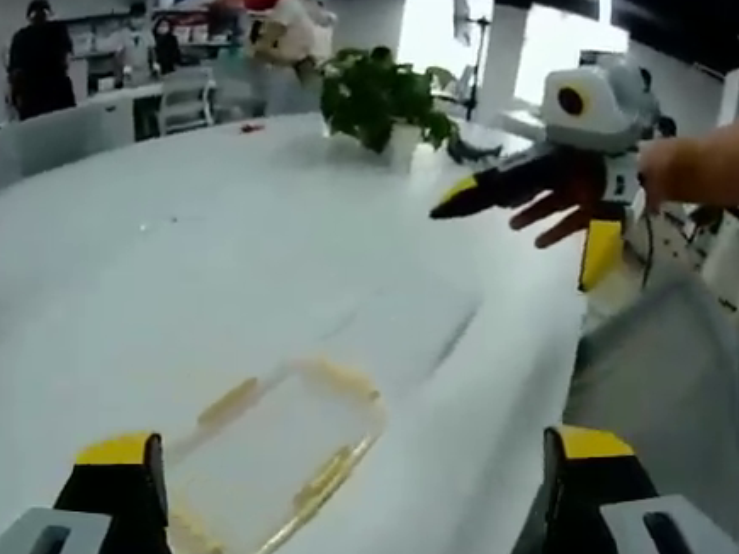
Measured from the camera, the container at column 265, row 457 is 24.1 centimetres away.
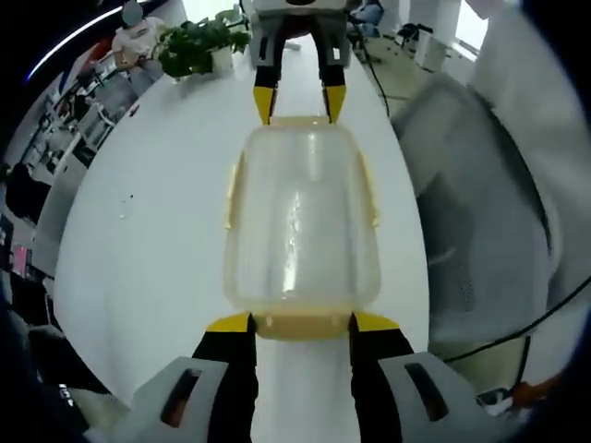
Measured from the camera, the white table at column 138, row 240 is 28.7 centimetres away.
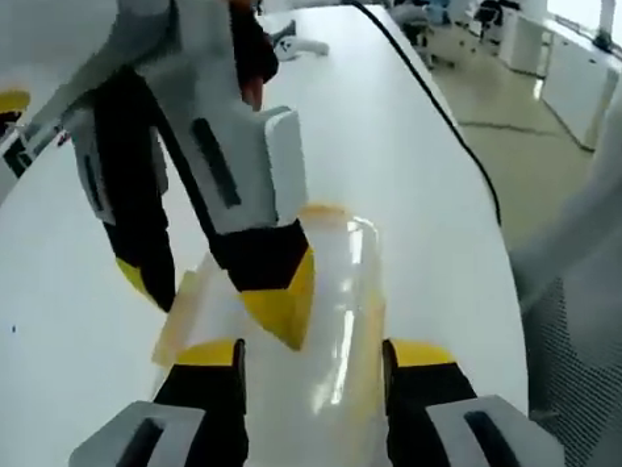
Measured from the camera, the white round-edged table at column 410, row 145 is 32.6 centimetres away.
